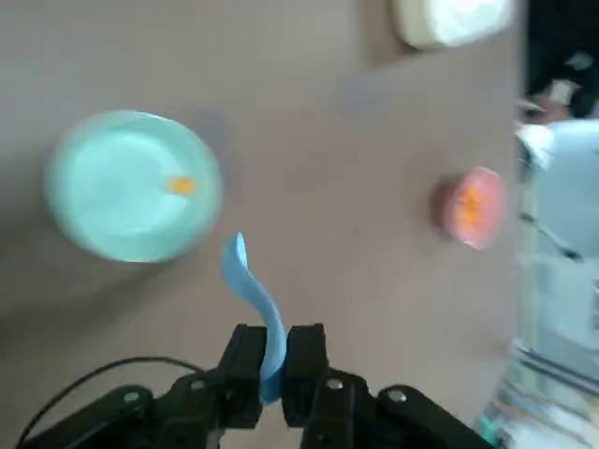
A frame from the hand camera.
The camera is 35.1 centimeters above the work surface.
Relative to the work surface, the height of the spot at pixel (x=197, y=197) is 2.4 centimeters.
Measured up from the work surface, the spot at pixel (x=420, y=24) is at 4.1 centimeters.
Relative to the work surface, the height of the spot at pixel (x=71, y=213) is 2.1 centimeters.
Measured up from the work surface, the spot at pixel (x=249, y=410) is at 26.7 centimeters.
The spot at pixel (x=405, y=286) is 0.0 centimeters above the work surface.
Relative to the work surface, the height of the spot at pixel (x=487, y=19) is 7.0 centimeters.
